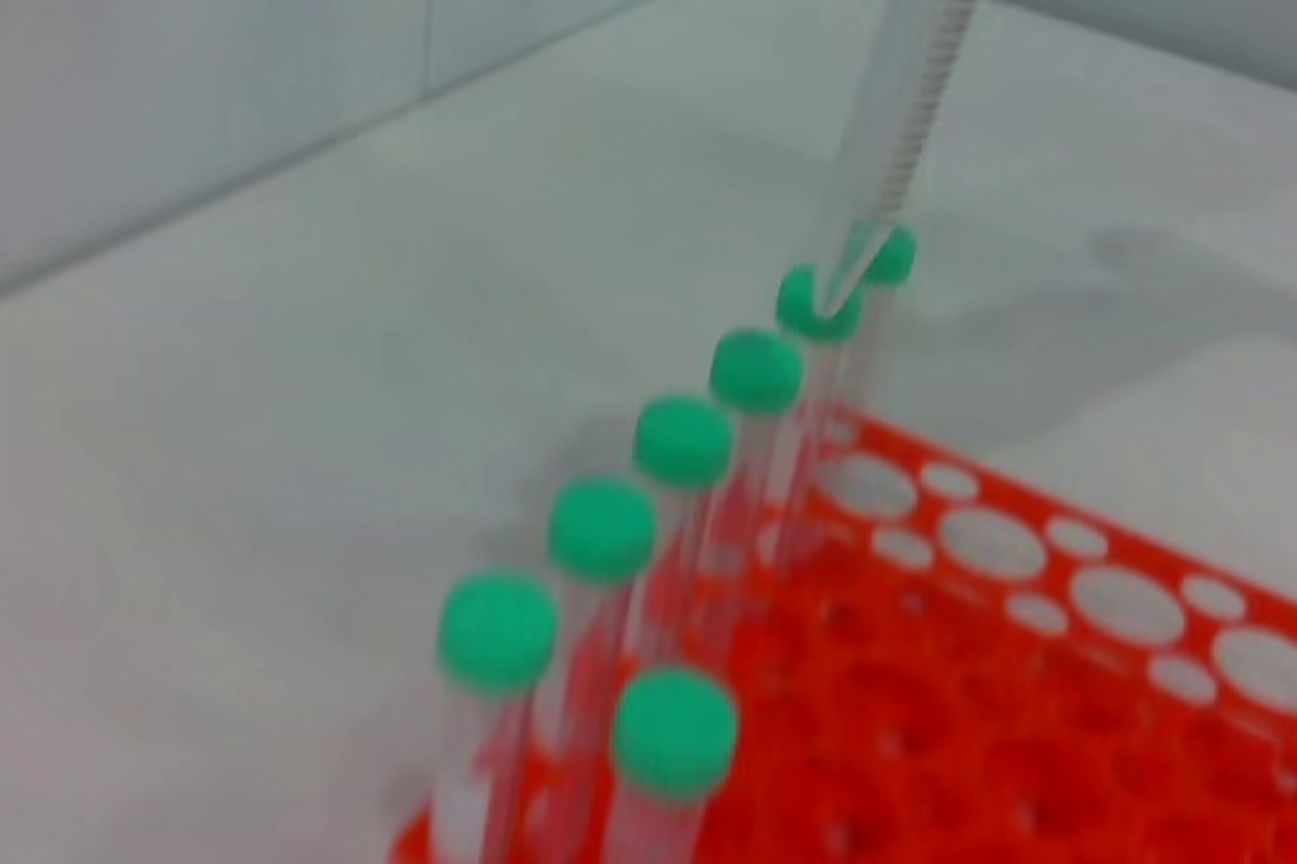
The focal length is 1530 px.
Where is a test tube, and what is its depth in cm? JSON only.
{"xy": [676, 736], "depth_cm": 24.8}
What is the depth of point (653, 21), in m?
0.815
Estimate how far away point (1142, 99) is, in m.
0.819
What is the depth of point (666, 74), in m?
0.760
